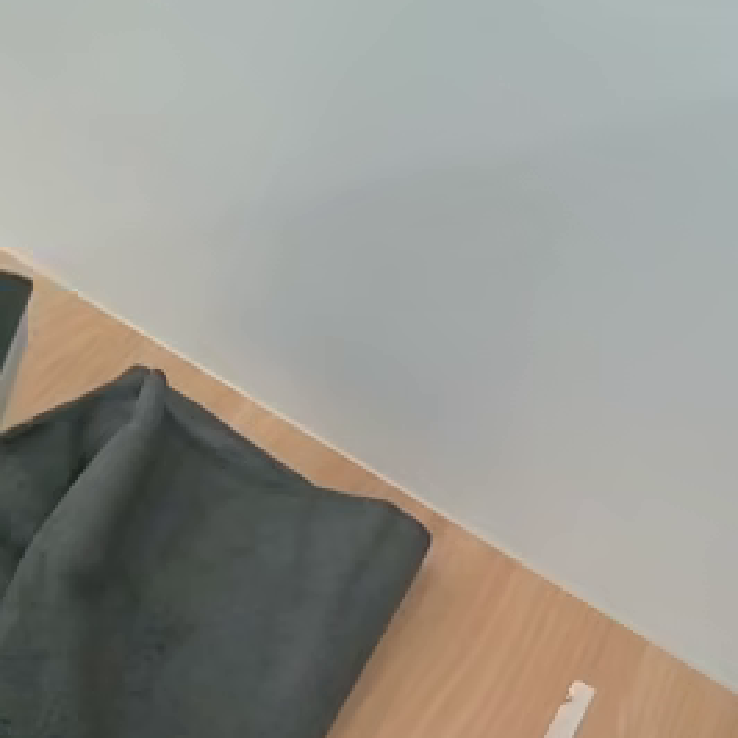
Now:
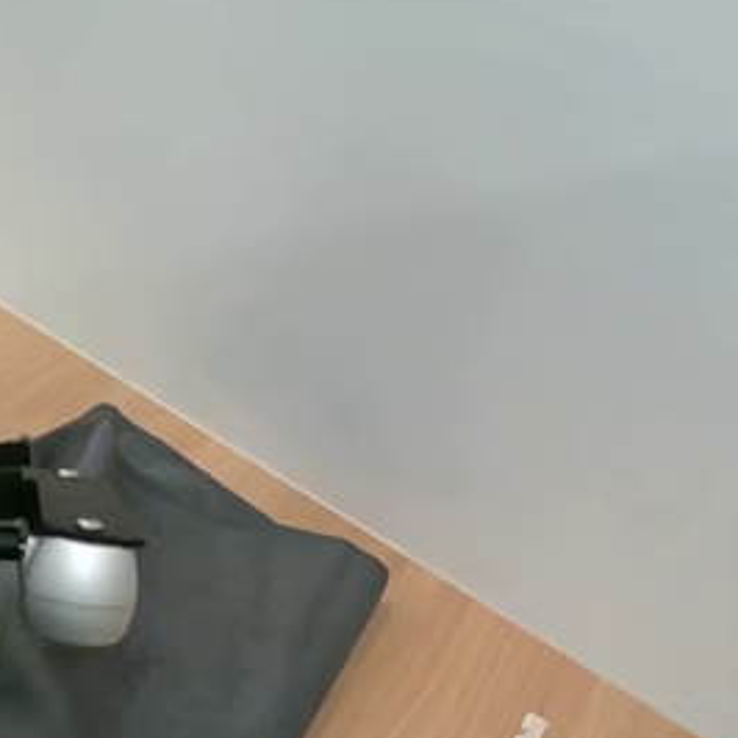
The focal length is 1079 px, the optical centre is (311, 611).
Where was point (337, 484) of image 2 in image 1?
[376, 444]
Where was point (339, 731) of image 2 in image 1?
[380, 700]
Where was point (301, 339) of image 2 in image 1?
[337, 295]
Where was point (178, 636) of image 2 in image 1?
[214, 605]
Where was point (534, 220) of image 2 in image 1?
[581, 165]
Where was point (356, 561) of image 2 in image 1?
[398, 524]
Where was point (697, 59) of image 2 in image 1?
out of view
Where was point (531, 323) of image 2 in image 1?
[578, 274]
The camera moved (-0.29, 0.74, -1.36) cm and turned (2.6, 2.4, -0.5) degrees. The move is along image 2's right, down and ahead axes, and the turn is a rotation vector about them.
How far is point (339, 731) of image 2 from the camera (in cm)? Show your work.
Match in image 1: (380, 700)
Lens distortion: small
With the camera's turn undone = (380, 700) rotated by (-2.6, -2.4, 0.5) degrees = (334, 750)
Shift in y = 750 − 731 = 19 px
Pixels from centre = 750 − 611 = 139 px
Depth = (focal length × move down − pixels from centre × move ahead) / shift = (1079 × 0.74 − 139 × (-1.36)) / 19 = (798.46 − (-189.04)) / 19 = 987.5 / 19 = 52.0 cm
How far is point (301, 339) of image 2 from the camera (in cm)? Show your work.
Match in image 1: (337, 295)
Lens distortion: small
With the camera's turn undone = (337, 295) rotated by (-2.6, -2.4, 0.5) degrees = (294, 348)
Shift in y = 348 − 339 = 9 px, too small to triangulate
Depth by eye ≈ 58.0 cm
